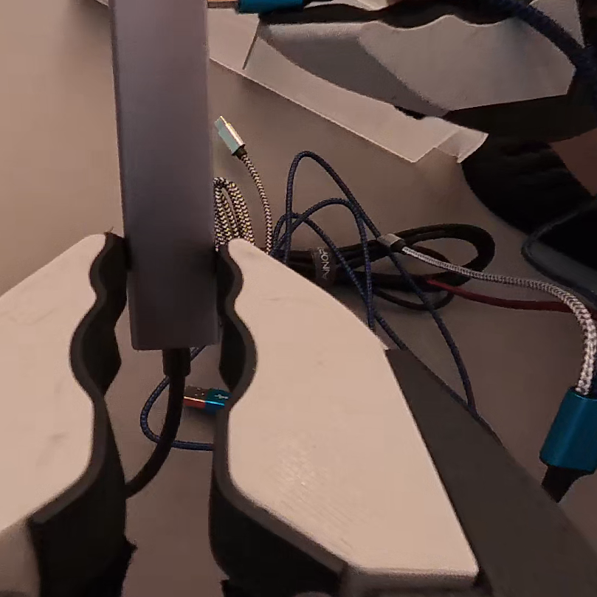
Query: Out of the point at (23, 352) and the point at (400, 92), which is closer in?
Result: The point at (23, 352) sits closer.
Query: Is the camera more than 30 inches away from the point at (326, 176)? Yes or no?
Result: no
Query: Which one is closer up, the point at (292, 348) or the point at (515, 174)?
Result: The point at (292, 348), by the look of it.
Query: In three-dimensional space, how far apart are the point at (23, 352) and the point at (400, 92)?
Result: Around 4.4 inches.
